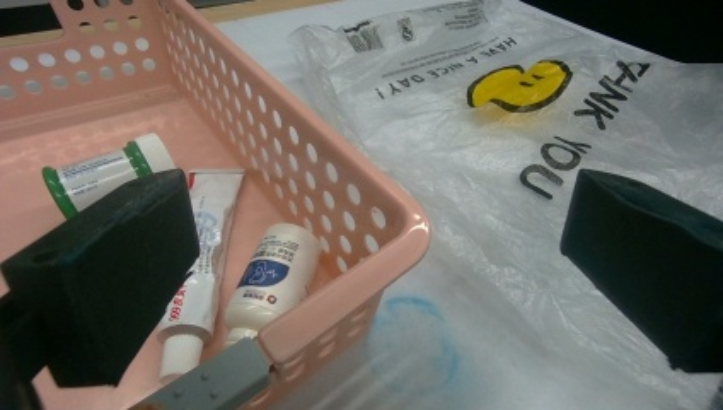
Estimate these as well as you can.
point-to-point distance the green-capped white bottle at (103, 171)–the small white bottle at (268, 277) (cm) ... 10.4
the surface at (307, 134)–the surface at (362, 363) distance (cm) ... 10.6
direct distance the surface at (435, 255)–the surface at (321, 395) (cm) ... 9.8
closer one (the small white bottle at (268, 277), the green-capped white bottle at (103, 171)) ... small white bottle
